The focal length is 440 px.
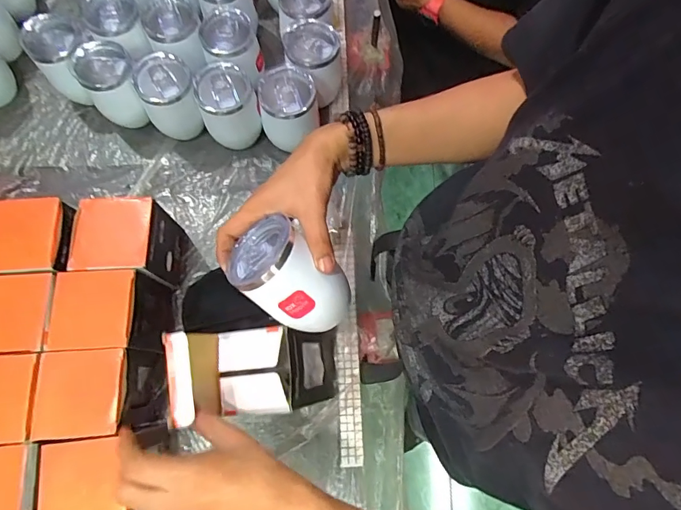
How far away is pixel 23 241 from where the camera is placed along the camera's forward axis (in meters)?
0.52

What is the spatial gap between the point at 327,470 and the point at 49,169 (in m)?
0.62

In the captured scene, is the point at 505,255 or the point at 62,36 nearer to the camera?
the point at 505,255

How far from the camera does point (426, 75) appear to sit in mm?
960

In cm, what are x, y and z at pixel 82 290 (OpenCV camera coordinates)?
(-30.1, 4.1, 51.0)

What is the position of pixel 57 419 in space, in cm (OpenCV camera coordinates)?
(-30.1, 17.5, 47.0)

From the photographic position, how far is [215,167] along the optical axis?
68.7cm

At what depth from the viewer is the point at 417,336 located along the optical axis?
0.38m

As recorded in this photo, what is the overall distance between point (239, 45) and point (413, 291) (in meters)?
0.47

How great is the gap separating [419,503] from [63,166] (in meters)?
1.27

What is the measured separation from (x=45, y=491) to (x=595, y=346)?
526 millimetres

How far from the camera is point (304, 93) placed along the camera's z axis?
2.043 feet

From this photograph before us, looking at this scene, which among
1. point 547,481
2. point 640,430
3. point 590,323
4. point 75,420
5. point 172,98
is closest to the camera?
point 640,430

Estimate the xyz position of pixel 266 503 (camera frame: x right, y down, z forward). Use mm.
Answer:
(-58, 195, 346)

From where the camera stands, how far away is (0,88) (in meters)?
0.70

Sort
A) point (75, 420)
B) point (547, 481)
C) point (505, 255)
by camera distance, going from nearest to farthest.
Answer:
point (547, 481) < point (505, 255) < point (75, 420)

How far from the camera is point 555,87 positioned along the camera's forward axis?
0.26 m

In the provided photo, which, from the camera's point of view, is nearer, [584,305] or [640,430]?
[640,430]

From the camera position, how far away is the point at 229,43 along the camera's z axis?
2.038 feet

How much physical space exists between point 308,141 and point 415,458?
120.9 cm

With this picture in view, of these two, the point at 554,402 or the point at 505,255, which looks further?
the point at 505,255

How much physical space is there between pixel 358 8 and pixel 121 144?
49.0cm

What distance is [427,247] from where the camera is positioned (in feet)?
1.33
